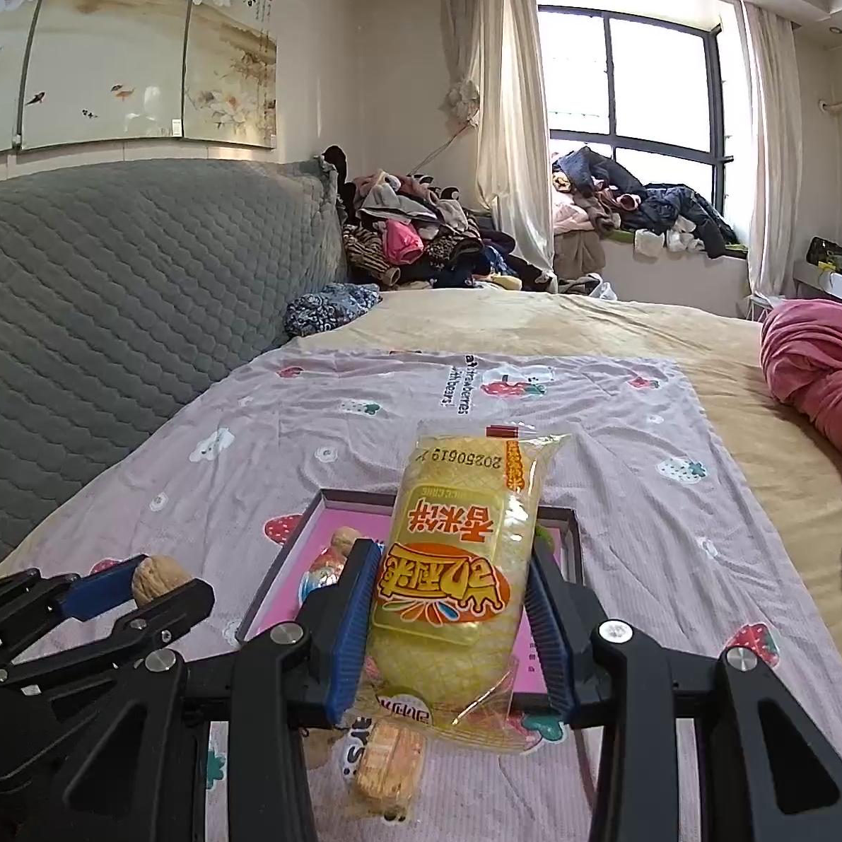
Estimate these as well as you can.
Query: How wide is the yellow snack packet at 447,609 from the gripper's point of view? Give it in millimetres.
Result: 36
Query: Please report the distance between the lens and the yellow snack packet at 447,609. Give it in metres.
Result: 0.096
